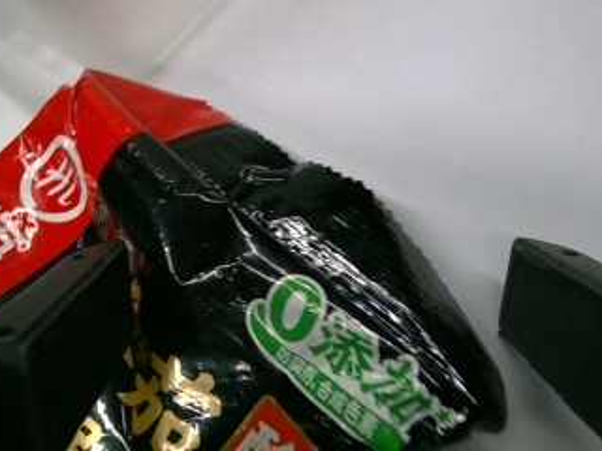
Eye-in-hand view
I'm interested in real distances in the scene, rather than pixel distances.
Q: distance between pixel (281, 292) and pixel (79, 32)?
17.9 centimeters
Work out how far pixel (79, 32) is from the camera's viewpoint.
18.5 centimeters
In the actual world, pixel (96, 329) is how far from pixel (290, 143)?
8.8 centimeters
